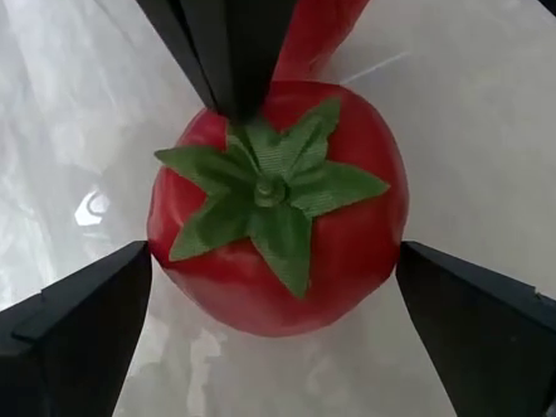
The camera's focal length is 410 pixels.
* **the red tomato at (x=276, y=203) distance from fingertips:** 2.9 centimetres
